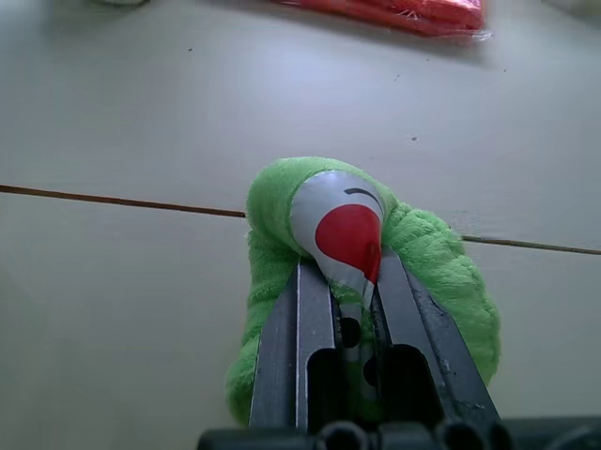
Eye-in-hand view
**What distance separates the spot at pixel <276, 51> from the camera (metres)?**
0.227 m

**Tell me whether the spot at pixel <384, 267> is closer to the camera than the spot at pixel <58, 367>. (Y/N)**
Y

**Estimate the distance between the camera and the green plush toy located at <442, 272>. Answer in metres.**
0.086 m

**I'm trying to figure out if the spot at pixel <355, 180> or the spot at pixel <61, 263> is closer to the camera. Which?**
the spot at pixel <355, 180>

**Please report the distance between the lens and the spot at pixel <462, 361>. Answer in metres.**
0.060 m

